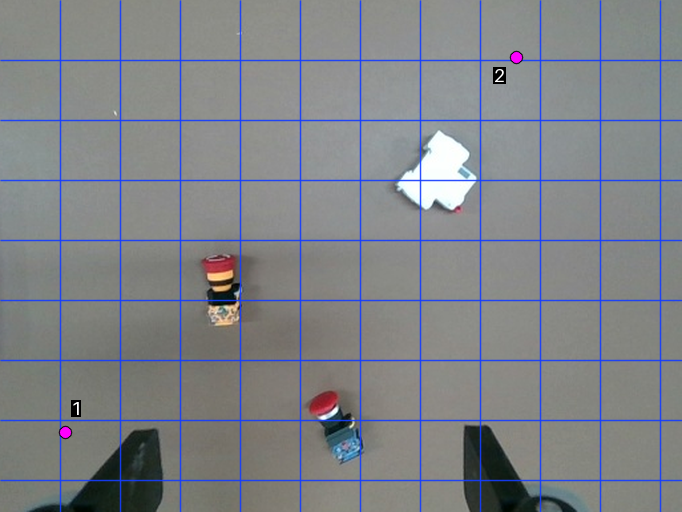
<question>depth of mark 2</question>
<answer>Approximately 572 mm.</answer>
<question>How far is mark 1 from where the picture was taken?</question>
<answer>Approximately 635 mm.</answer>
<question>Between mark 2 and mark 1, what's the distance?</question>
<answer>Approximately 698 mm.</answer>
